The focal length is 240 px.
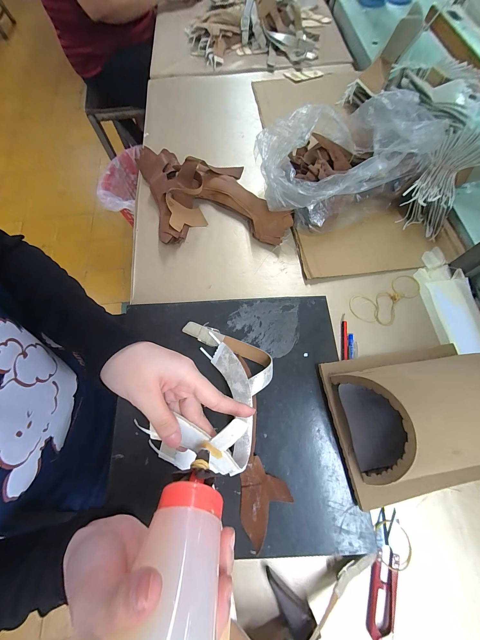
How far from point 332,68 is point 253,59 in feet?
0.63

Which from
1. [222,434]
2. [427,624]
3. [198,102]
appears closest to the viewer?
[222,434]

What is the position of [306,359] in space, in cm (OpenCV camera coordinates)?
(9.1, 5.3, 33.2)

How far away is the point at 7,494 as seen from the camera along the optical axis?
20.8cm

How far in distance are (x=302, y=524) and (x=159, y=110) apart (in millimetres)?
892

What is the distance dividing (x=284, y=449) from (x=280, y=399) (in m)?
0.06

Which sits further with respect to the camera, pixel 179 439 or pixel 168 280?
pixel 168 280

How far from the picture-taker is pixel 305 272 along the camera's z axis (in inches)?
15.49

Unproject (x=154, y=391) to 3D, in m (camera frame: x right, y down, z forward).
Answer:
(-0.071, 0.059, 0.203)

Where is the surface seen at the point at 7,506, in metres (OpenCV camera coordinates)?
(-0.198, 0.159, 0.208)

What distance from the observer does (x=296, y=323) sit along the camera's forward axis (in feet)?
1.15

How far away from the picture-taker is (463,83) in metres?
0.44

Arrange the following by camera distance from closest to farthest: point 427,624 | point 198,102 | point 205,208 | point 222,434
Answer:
1. point 222,434
2. point 427,624
3. point 205,208
4. point 198,102

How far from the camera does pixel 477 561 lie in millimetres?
272

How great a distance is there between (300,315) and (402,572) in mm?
312

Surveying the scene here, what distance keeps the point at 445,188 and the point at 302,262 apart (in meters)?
0.25

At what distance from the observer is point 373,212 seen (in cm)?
42.8

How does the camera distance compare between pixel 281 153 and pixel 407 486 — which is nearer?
pixel 407 486

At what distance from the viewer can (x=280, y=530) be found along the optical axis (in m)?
0.27

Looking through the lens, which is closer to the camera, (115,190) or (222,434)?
(222,434)

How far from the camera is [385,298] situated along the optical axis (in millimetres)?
384

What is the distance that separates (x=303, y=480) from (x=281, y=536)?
5.9 centimetres

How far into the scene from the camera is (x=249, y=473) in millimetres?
284
